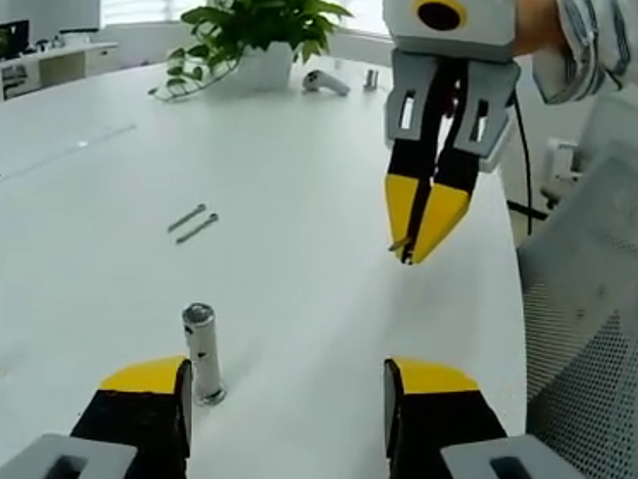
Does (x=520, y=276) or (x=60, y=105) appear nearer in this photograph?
(x=520, y=276)

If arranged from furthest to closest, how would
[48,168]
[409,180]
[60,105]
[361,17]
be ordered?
[361,17], [60,105], [48,168], [409,180]

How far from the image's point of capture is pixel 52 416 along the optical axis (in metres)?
0.14

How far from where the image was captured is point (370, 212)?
37.2cm

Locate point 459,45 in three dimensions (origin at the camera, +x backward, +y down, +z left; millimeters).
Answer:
(-173, -107, -82)

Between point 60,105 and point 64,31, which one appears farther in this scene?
point 64,31

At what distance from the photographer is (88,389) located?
0.16 m

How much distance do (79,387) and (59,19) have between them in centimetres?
542.6

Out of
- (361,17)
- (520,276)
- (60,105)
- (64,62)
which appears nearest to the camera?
(520,276)

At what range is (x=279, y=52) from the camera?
30.28 inches

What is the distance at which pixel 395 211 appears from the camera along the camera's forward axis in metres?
0.20

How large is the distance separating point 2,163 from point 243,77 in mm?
605

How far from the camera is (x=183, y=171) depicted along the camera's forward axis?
39.9cm

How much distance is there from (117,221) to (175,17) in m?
3.36

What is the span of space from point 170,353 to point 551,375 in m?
0.27

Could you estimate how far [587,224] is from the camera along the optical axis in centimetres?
26.6

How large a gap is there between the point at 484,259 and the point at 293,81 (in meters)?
0.87

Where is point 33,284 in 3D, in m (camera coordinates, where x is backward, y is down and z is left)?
(-0.208, 0.040, 0.211)

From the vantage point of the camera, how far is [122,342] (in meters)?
0.19

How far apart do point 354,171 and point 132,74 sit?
3.056ft

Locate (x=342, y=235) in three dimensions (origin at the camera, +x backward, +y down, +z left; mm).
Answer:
(-329, -4, -22)

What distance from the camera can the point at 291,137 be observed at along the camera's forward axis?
545 millimetres

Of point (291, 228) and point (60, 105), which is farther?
point (60, 105)
